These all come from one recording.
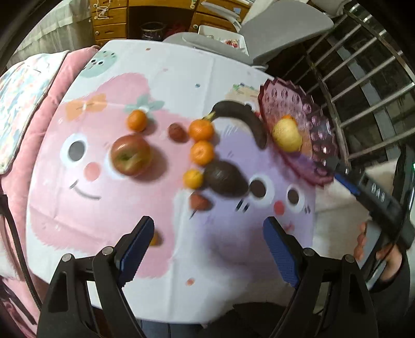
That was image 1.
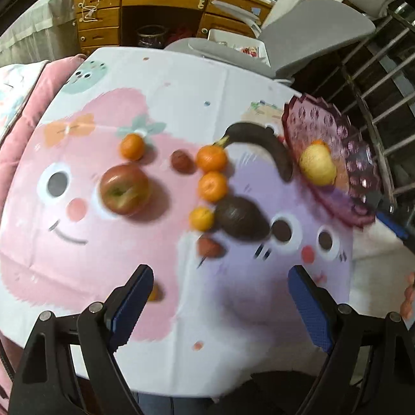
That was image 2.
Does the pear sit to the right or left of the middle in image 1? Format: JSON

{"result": "right"}

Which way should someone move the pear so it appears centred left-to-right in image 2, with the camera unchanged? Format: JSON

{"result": "left"}

